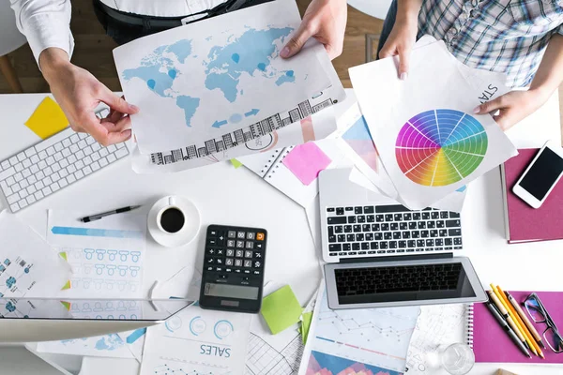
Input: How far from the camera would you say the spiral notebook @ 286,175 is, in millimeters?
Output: Approximately 1488 millimeters.
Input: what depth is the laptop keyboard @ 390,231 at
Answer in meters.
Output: Approximately 1.452 meters.
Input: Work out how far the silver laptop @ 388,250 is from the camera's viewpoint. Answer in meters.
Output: Approximately 1.449 meters.
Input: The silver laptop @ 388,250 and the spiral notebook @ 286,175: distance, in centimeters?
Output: Approximately 26.3 centimeters.
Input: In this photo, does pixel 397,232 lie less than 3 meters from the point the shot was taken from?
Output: Yes.
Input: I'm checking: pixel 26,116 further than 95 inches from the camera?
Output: No.
